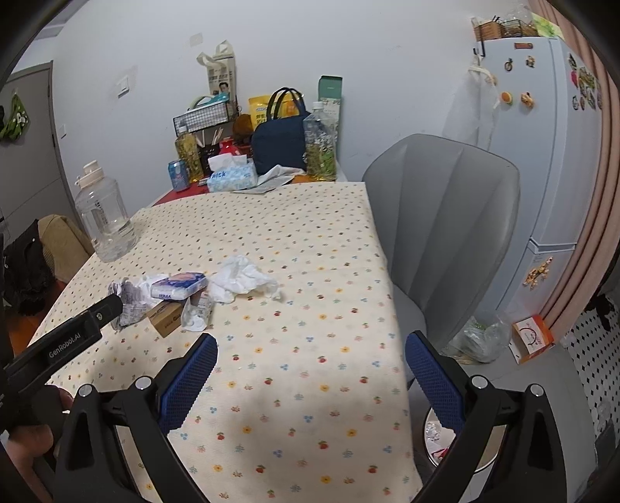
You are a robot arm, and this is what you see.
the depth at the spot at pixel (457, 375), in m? About 0.069 metres from the camera.
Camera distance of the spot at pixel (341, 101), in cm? Around 83.6 centimetres.
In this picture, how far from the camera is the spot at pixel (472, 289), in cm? I'd estimate 40.1 centimetres.
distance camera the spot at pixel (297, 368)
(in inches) Somewhere near 8.5 inches.
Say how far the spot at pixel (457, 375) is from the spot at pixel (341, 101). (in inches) Around 42.1 inches, point to point.
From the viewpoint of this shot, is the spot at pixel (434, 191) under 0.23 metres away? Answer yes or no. No
